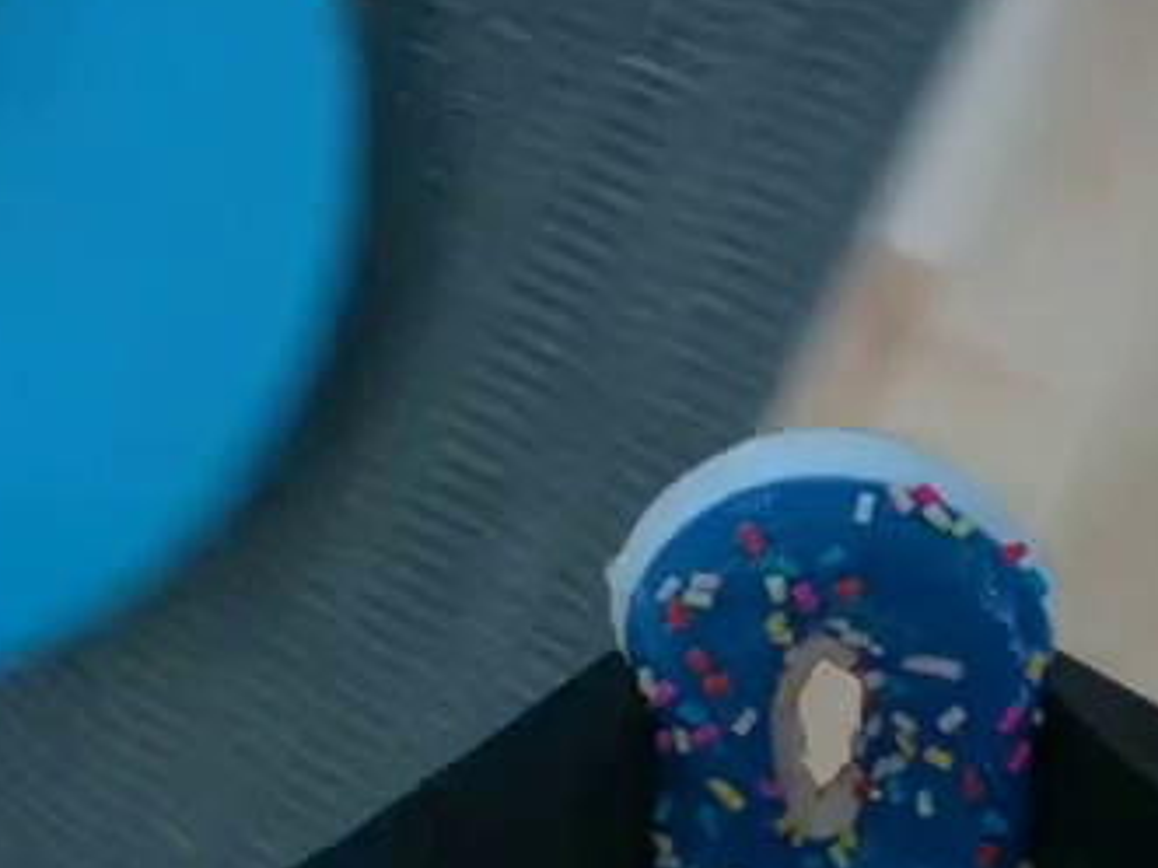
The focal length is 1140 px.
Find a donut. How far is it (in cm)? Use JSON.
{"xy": [823, 561], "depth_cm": 9.3}
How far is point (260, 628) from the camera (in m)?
0.228
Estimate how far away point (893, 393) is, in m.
0.219
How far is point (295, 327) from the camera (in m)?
0.205
